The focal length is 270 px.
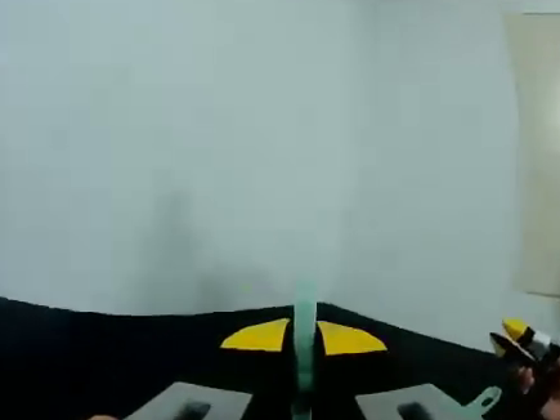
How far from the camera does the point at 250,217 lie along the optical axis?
61.8 centimetres

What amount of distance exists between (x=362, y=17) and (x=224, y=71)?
0.628 metres

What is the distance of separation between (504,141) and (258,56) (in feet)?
2.061

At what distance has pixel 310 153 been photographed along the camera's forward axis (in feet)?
2.313

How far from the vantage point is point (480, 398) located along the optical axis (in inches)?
8.46

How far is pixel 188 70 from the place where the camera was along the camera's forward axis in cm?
47.5

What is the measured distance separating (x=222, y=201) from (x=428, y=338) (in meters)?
0.582

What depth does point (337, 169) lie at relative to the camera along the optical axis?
0.772 meters

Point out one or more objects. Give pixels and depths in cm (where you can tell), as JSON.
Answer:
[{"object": "thin green handle", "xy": [301, 394]}, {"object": "dark counter", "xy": [39, 343]}, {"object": "pale wall", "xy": [206, 97], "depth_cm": 51.1}]

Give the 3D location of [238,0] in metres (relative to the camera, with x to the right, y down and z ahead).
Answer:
(-0.112, -0.496, 0.505)

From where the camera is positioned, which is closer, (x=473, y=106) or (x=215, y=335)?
(x=215, y=335)

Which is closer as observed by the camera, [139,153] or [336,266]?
[139,153]

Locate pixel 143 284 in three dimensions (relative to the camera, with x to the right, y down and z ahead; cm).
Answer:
(-27.0, 14.7, 47.4)

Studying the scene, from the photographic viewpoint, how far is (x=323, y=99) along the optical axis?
0.708 metres

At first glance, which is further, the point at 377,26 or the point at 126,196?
the point at 377,26

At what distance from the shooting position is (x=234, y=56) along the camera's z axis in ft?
1.744

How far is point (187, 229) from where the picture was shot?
52.5 cm

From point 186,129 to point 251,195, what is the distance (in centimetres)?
20.8
